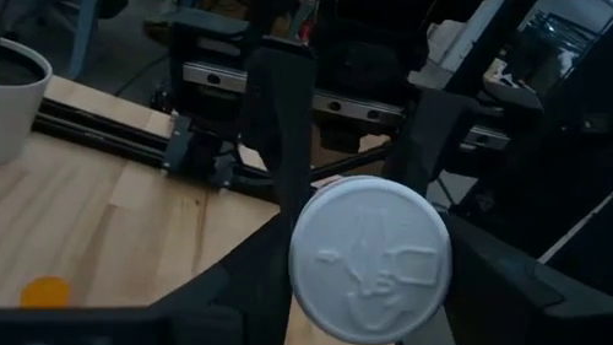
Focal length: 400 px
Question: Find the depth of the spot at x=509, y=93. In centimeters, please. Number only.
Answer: 21.2

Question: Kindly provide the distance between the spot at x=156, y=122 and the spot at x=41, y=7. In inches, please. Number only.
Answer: 96.2

